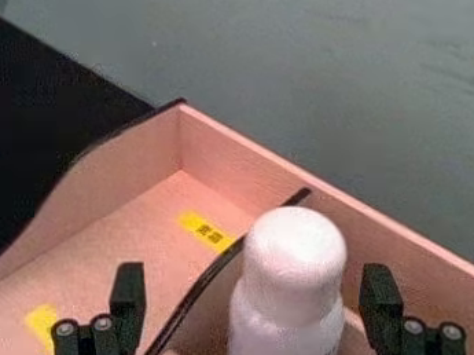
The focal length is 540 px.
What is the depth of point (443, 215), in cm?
40.0
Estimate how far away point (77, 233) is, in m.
0.332
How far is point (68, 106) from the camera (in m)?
0.598
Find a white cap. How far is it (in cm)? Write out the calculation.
Pixel: (294, 248)
Endpoints: (294, 207), (294, 325)
Apparent size = 325 - 207 = 118 px
Physical size ~ 4.1 cm
Depth = focal length * physical size / apparent size = 540 * 4.1 / 118 = 18.8 cm
